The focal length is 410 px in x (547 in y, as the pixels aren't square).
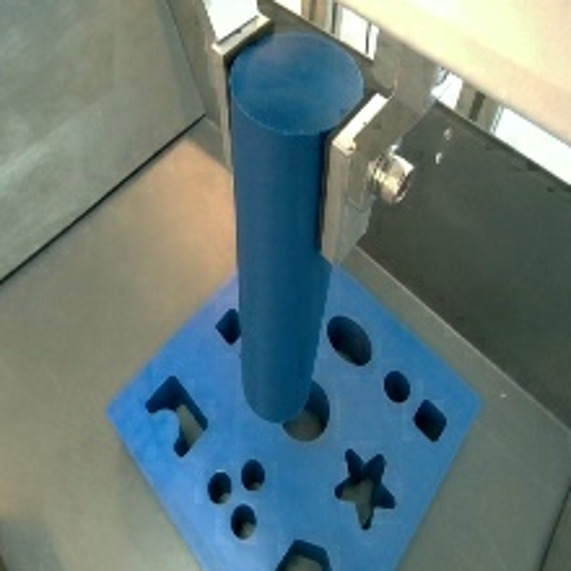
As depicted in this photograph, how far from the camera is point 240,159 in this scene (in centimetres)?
12.5

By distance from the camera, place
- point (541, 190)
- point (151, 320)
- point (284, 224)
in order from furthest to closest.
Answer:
point (151, 320) → point (541, 190) → point (284, 224)

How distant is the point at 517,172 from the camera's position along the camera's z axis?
342mm

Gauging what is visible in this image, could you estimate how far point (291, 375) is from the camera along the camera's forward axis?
0.196m

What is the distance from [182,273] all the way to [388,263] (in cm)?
23.6

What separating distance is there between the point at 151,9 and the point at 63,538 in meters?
0.483

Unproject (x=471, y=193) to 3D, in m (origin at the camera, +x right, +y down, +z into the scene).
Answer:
(0.169, -0.063, 0.374)

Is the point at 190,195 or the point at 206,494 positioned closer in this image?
the point at 206,494

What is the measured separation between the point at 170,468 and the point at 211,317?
0.108 m

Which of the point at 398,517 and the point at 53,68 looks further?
the point at 53,68

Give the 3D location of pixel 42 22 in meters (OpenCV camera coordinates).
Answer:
(-0.290, -0.236, 0.464)

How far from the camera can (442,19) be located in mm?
75

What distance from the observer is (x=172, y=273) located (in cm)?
46.4

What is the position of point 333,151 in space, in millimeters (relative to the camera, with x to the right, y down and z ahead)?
(13, -28, 111)

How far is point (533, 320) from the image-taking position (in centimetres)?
38.0

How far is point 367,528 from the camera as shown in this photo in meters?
0.320

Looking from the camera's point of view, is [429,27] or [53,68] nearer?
[429,27]

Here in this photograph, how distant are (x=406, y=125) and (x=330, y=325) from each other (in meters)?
0.291

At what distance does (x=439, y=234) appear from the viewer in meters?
0.411

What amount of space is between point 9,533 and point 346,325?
0.330 meters

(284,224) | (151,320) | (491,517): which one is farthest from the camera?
(151,320)

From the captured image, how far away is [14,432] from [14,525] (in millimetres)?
66

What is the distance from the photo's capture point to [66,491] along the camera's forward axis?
14.05 inches
